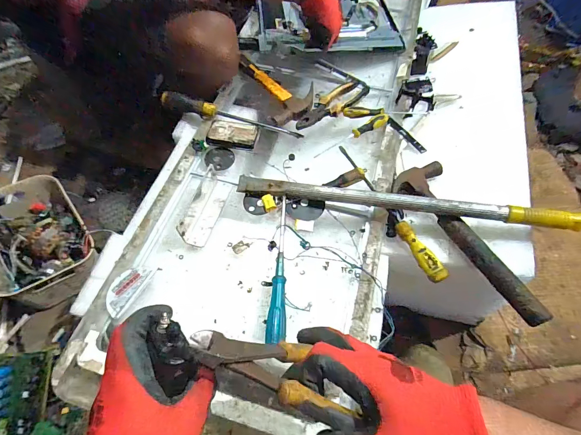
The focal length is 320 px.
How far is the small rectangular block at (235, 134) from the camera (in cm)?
63.0
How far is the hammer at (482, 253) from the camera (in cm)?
51.8
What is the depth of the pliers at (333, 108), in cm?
67.7
